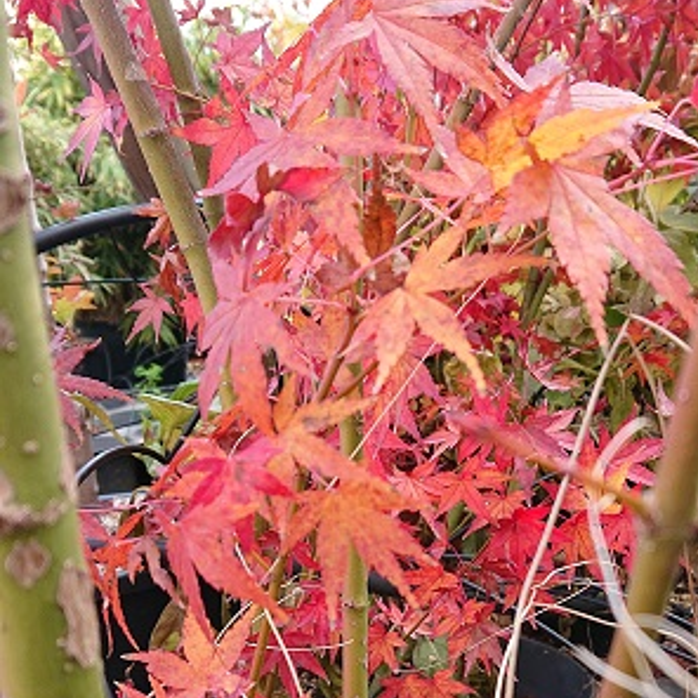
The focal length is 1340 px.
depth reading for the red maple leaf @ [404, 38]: 43.9 cm
